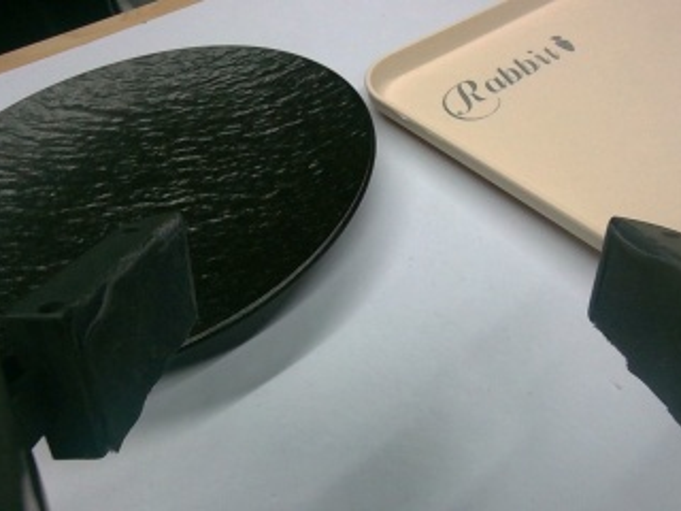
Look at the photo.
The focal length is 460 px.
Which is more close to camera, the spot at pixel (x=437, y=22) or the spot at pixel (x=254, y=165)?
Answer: Closer: the spot at pixel (x=254, y=165)
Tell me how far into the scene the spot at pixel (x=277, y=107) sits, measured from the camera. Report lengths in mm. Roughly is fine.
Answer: About 240 millimetres.
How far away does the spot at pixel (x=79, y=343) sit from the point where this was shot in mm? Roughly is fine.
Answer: The camera is 64 millimetres from the spot at pixel (x=79, y=343).
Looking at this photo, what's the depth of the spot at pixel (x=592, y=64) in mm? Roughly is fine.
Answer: 242 millimetres.
